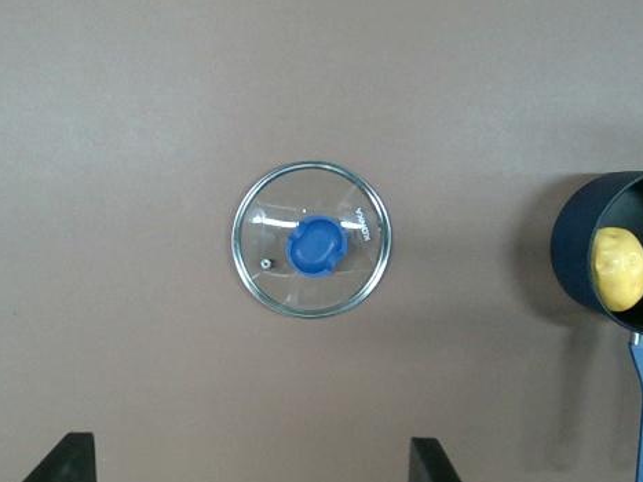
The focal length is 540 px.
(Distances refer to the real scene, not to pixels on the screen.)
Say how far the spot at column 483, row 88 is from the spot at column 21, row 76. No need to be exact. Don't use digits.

Nineteen inches.

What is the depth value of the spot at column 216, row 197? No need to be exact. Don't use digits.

Twenty-three inches.

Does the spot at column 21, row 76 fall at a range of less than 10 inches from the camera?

No.

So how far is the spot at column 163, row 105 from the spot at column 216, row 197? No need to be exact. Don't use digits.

Four inches.

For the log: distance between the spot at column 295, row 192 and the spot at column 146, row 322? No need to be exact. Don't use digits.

Nine inches.

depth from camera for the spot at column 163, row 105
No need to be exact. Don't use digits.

Twenty-two inches.

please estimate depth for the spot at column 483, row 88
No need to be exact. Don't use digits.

Twenty-three inches.

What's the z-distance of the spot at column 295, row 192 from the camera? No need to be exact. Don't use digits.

Twenty-three inches.

